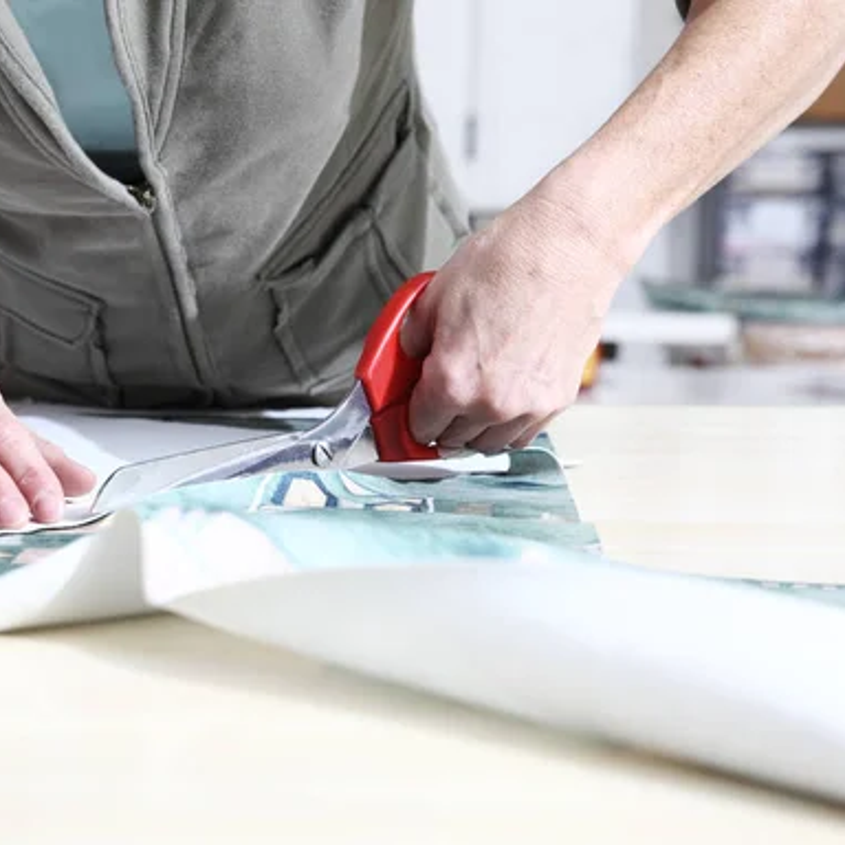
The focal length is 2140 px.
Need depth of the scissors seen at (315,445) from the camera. Around 122 cm.
